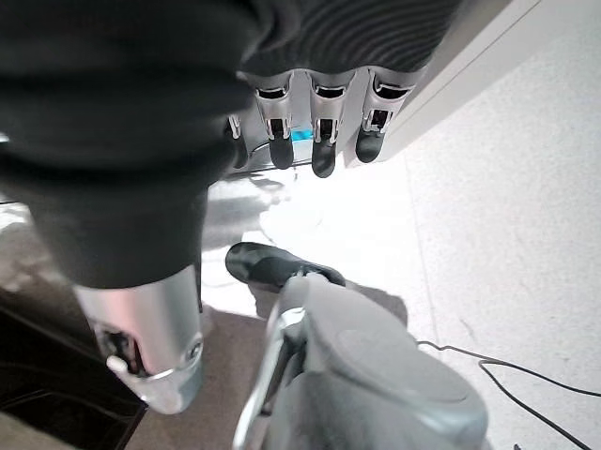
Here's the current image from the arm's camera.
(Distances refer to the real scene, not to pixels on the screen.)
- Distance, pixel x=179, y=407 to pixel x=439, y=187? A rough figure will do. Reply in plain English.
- roughly 22 in
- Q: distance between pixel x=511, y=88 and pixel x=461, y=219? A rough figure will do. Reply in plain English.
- ~10 in
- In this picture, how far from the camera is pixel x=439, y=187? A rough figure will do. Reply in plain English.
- 21 in, roughly.
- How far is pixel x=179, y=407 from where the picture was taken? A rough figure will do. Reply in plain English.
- Its depth is about 4 in.
